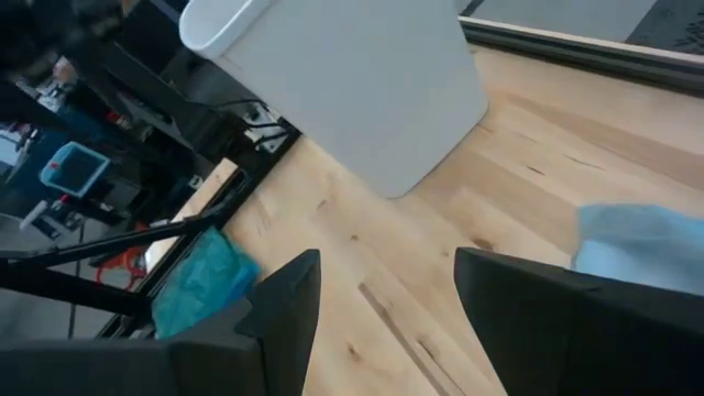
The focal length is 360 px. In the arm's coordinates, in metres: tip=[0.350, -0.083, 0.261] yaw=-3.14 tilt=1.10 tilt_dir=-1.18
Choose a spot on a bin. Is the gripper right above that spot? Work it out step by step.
Bin: at (352, 81)
Spot straight below the gripper: (562, 377)
Error right in the image ≈ -0.075 m
Error up in the image ≈ 0.236 m
Image right, in the arm's axes = (cos(yaw), sin(yaw)) = (cos(-3.14), sin(-3.14)) = (-1.000, -0.002)
Image up, in the arm's axes = (-sin(yaw), cos(yaw)) = (0.002, -1.000)
Move = error right × image right + error up × image up = -0.075 × (-1.000, -0.002) + 0.236 × (0.002, -1.000) = (0.075, -0.236) m
Goal = tip + move = (0.350, -0.083) + (0.075, -0.236) = (0.425, -0.319) m
Distance to move = √(0.075² + (-0.236)²) = 0.248 m
Lined up (within 0.02 m)? 0.248 ≥ 0.02, so no
